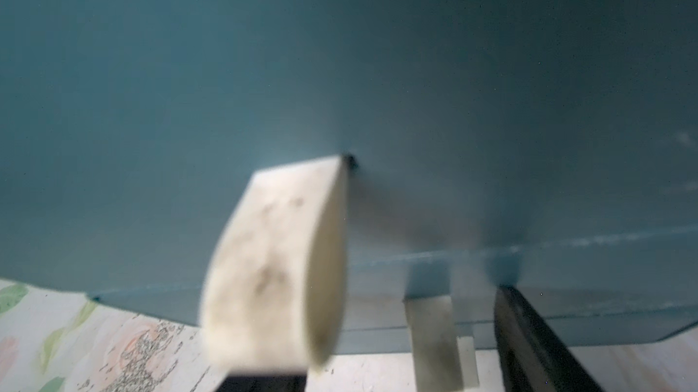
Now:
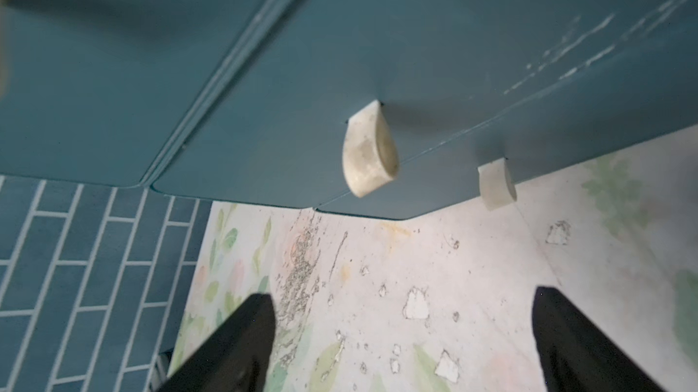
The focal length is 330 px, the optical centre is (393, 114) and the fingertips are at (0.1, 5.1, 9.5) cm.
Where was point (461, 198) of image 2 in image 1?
[394, 349]
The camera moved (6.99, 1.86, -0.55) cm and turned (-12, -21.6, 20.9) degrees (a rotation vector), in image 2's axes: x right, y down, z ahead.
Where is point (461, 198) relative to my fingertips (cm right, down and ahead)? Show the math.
Same point in image 1: (394, 349)
Lens distortion: small
With the camera's turn undone = (394, 349) rotated by (12, 21.6, -20.9) degrees = (589, 241)
Parallax in x = 589 − 461 = 128 px
Pixels from centre = 589 − 393 = 196 px
Depth = (focal length × move right − pixels from centre × move ahead) ÷ parallax = (330 × 6.99 − 196 × (-0.55)) ÷ 128 = (2306.7 − (-107.8)) ÷ 128 = 2414.5 ÷ 128 = 18.9 cm
Right of the camera ≈ 3.9 cm
Down from the camera ≈ 4.5 cm
Offset = (right, down, depth) − fingertips = (3.9, 4.5, 18.9) − (0.1, 5.1, 9.5) = (3.8, -0.6, 9.4) cm
Would closing now pinch that exact spot? no
